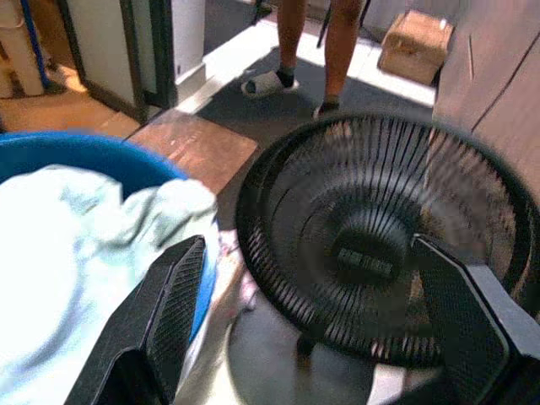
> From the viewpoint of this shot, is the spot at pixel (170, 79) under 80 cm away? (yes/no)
No.
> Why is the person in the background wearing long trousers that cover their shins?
They aren't; the person's shins are bare.
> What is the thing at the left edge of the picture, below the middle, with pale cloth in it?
A blue tub
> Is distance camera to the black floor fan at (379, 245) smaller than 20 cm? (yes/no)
No.
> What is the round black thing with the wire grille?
Fan
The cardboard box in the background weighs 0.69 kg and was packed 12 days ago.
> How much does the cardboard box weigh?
The cardboard box weighs 0.69 kg.
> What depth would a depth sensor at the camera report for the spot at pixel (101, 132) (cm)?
106.9 cm.
